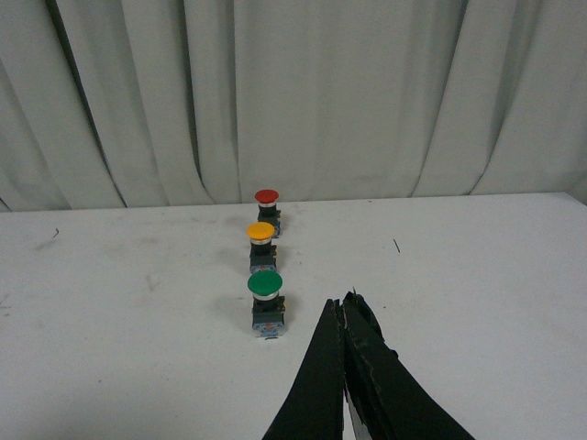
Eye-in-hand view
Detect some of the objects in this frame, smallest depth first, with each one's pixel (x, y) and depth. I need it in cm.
- green push button: [262, 283], 39.3 cm
- yellow push button: [258, 231], 48.8 cm
- red push button: [266, 196], 58.2 cm
- grey curtain: [105, 103], 58.3 cm

